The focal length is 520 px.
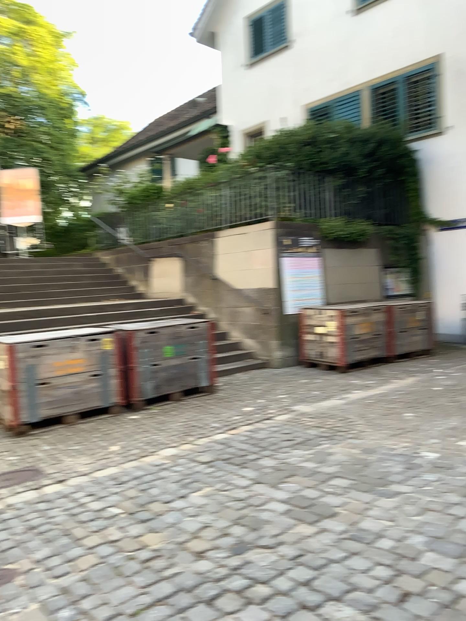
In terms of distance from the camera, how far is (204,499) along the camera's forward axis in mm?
3346

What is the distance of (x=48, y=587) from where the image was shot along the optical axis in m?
2.47

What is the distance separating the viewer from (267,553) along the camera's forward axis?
8.49 ft

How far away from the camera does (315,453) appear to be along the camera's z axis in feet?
13.3

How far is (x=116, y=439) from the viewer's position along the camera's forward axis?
494cm

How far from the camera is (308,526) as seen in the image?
2836 mm

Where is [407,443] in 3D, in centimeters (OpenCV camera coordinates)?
(140, 112, 411)

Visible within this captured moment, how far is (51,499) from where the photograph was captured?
355 cm

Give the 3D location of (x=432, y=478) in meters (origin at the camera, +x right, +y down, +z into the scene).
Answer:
(1.31, 1.14, 3.37)

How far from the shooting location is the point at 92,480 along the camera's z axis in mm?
3871

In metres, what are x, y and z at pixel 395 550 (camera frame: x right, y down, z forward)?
(0.79, 1.20, 2.50)

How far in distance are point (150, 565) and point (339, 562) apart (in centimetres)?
94

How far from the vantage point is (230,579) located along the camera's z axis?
238 cm

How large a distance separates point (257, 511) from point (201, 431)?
1.92m
